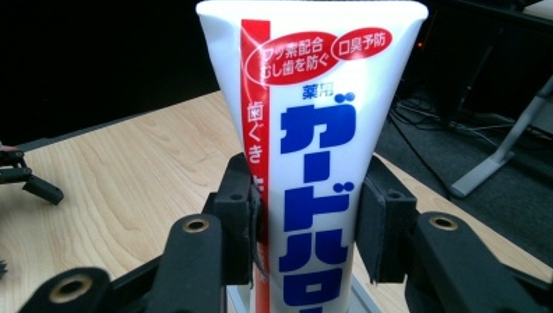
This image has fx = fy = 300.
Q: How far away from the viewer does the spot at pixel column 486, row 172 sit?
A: The camera is 144.2 centimeters from the spot at pixel column 486, row 172.
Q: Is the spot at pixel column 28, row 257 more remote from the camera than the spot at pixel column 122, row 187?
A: No.
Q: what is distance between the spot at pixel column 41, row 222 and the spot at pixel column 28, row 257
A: I get 4.4 centimeters.
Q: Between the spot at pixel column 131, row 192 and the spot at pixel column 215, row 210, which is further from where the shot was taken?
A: The spot at pixel column 131, row 192, it's more distant.
